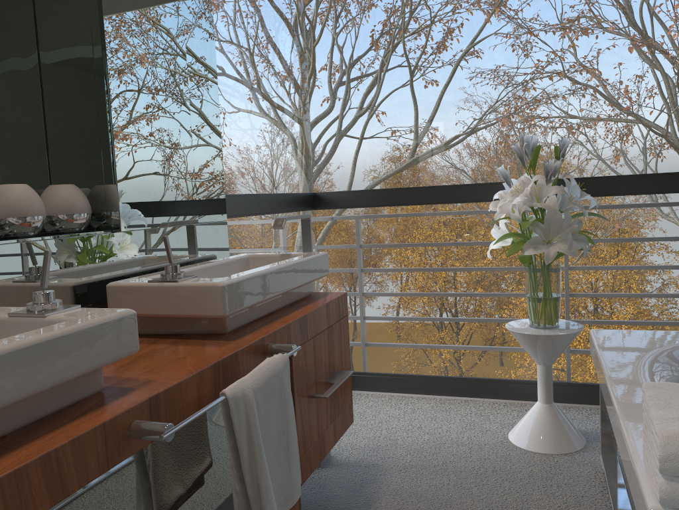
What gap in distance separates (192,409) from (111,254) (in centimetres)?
65

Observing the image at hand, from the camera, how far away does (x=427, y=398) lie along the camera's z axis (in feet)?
9.90

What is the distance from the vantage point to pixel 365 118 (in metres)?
5.36

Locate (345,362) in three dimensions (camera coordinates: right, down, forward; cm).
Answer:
(2, 40, 209)

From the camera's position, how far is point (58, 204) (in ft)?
5.04

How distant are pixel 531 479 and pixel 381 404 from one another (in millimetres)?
976

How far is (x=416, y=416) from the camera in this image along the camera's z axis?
110 inches

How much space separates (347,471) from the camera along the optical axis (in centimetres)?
226

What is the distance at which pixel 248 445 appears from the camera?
121 cm

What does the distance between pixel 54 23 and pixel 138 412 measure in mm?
1205

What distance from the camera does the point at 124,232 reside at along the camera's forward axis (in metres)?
1.69

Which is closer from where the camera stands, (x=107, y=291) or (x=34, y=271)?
(x=34, y=271)

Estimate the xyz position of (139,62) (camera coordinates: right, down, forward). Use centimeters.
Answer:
(-59, -55, 174)

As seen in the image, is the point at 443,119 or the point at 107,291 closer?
the point at 107,291

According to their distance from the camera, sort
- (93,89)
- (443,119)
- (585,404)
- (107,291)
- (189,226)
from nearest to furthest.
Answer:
(107,291)
(93,89)
(189,226)
(585,404)
(443,119)

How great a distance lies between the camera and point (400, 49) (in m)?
5.19

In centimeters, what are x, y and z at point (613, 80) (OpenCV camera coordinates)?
(200, -123, 430)

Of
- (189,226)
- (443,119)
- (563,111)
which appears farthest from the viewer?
(563,111)

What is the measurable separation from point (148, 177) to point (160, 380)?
81 cm

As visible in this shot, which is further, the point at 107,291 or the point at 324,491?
the point at 324,491

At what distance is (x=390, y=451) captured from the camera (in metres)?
2.42

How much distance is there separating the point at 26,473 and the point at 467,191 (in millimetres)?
2422

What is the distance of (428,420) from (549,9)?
346 cm
